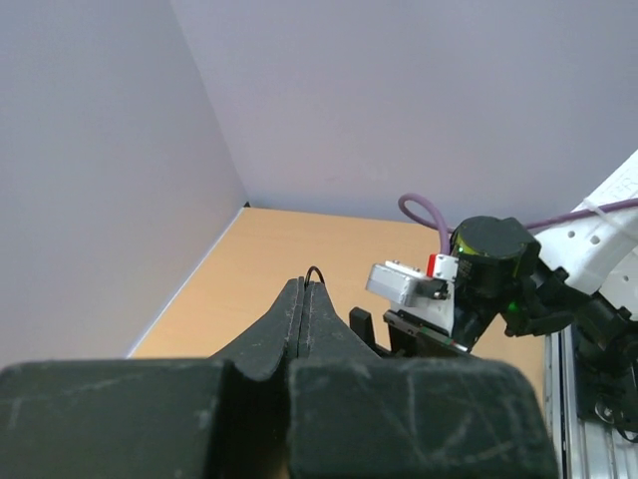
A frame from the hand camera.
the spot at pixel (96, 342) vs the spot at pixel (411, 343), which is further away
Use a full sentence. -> Comparing how far the spot at pixel (96, 342) and the spot at pixel (411, 343) are from the camera, the farther is the spot at pixel (96, 342).
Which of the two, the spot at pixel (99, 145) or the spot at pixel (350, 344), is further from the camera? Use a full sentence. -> Between the spot at pixel (99, 145) and the spot at pixel (350, 344), the one lying at greater depth is the spot at pixel (99, 145).
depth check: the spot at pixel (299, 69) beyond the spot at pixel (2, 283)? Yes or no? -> Yes
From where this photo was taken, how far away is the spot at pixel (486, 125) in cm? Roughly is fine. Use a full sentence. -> The distance from the camera to the spot at pixel (486, 125) is 70 cm.
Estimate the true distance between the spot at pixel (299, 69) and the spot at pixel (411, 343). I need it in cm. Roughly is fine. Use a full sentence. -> distance from the spot at pixel (299, 69) to the spot at pixel (411, 343) is roughly 59 cm
